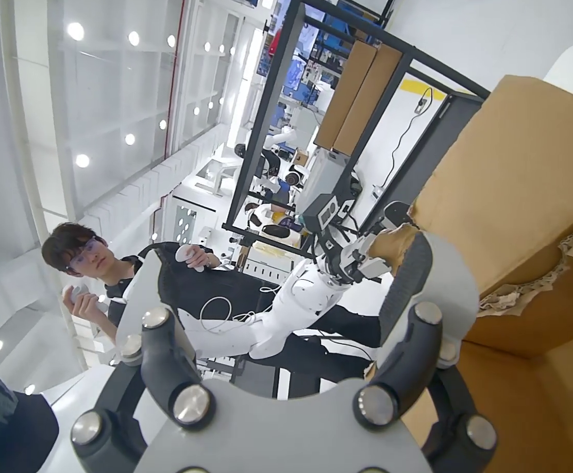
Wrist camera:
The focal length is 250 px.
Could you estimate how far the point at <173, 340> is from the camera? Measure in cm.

Approximately 7.6 cm

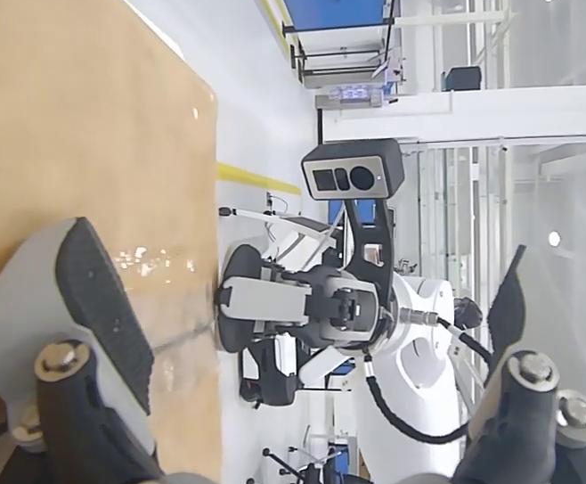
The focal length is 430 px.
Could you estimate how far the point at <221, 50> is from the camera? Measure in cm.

Approximately 256.2 cm

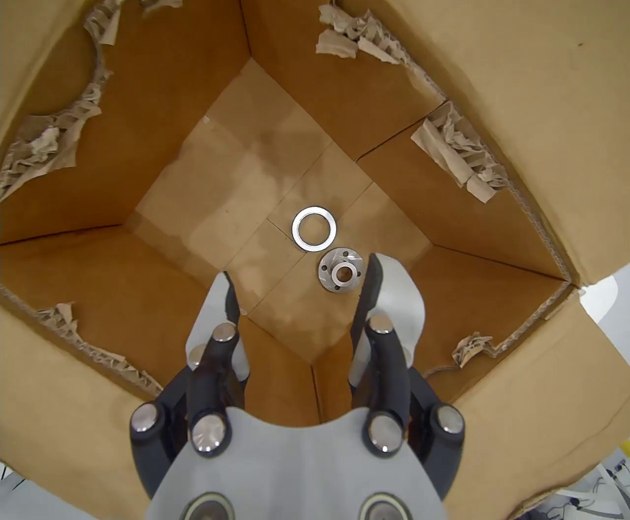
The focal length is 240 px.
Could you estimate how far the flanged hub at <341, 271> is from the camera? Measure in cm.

Approximately 28.1 cm

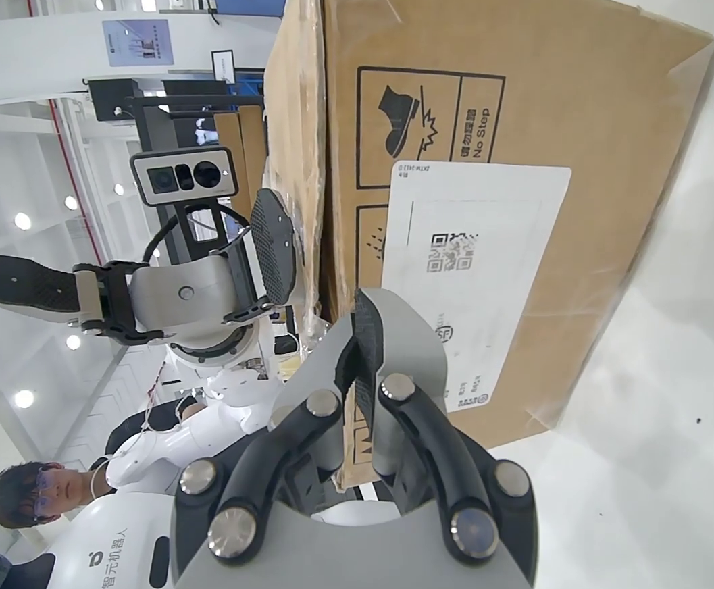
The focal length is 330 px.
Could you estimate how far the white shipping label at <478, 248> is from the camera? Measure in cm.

Approximately 12.7 cm

